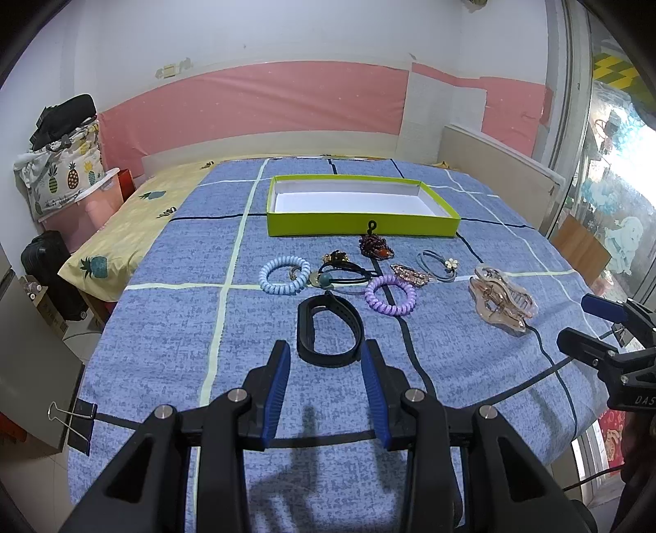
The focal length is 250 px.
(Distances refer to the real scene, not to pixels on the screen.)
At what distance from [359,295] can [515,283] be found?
233mm

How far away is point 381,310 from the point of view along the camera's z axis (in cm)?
22.6

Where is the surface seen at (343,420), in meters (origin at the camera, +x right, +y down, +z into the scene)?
(0.013, 0.093, 0.151)

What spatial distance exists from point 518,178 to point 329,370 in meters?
1.193

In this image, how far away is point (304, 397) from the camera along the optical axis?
0.163 metres

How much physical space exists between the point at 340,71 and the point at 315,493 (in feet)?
5.435

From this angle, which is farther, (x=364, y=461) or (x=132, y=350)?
(x=132, y=350)

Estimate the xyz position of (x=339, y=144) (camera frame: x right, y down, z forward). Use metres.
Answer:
(0.094, -0.857, 1.414)

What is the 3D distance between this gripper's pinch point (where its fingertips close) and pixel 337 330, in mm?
81

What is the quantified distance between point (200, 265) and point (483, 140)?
143.0cm

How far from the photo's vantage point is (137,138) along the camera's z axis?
115.1 cm

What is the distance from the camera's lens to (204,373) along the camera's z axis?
170mm

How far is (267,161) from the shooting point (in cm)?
56.8

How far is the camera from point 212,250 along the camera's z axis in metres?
0.290

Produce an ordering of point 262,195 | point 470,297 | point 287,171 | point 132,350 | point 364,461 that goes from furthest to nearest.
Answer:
point 287,171
point 262,195
point 470,297
point 132,350
point 364,461

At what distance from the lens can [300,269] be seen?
26.9 cm

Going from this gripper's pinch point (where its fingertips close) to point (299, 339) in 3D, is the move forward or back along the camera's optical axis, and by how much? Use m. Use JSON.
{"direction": "forward", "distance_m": 0.058}

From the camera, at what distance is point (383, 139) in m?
1.393

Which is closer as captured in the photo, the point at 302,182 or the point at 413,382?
the point at 413,382

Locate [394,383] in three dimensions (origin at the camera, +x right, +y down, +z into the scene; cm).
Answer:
(2.5, 3.7, 8.4)

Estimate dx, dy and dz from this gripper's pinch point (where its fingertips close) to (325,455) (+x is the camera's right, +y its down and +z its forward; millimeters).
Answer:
(1, 75, 1)

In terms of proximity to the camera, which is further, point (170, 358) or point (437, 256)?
point (437, 256)

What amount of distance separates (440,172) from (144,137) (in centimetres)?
176.7

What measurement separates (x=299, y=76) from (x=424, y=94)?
0.769m

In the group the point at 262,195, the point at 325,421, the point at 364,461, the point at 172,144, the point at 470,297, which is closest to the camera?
the point at 364,461

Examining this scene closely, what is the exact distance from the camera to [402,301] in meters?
0.241

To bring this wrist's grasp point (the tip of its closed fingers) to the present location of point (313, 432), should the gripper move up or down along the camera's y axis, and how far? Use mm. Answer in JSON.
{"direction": "down", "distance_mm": 64}
